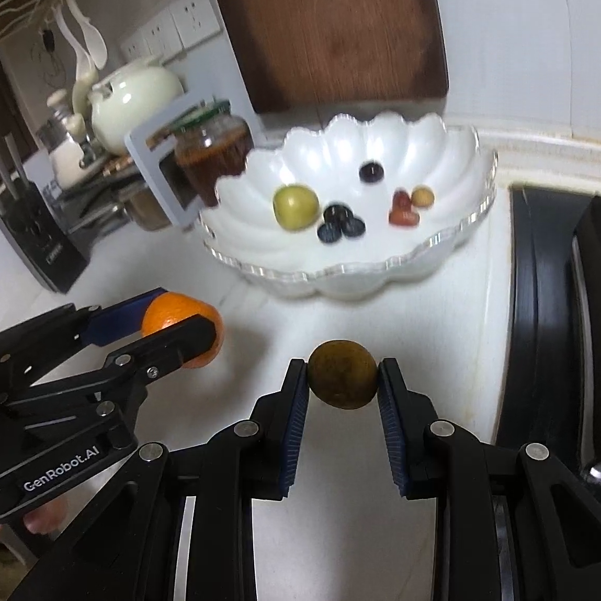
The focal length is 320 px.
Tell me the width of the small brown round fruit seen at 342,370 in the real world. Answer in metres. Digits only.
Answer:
0.025
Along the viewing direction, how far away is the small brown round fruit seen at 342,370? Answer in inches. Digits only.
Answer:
4.3
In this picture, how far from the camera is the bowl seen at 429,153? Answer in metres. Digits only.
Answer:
0.343
